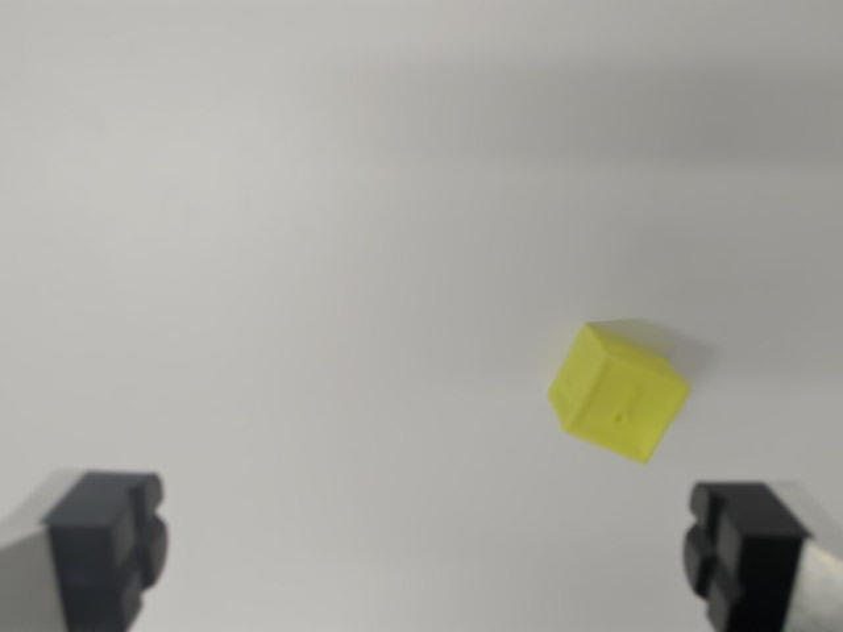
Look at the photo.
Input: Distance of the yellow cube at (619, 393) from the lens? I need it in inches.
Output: approximately 14.9 in
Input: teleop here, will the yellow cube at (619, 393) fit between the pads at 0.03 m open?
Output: no
